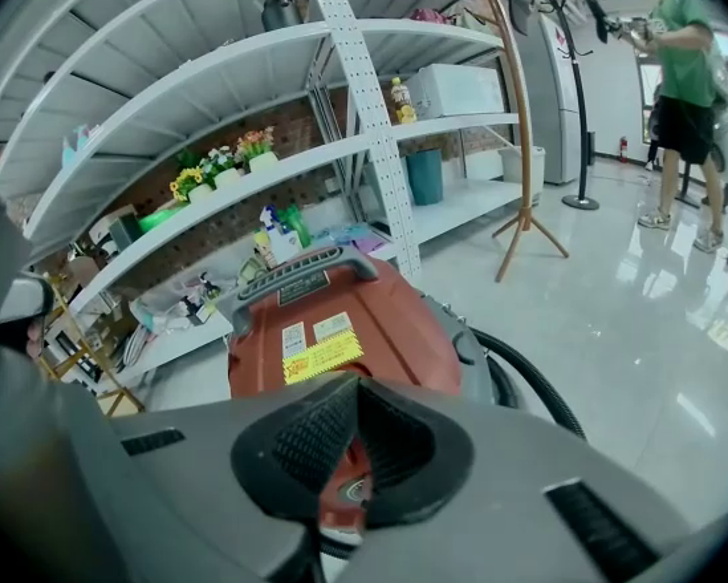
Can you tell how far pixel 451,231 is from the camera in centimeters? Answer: approximately 111.9 centimetres
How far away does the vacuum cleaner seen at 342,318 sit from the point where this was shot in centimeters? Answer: approximately 17.2 centimetres
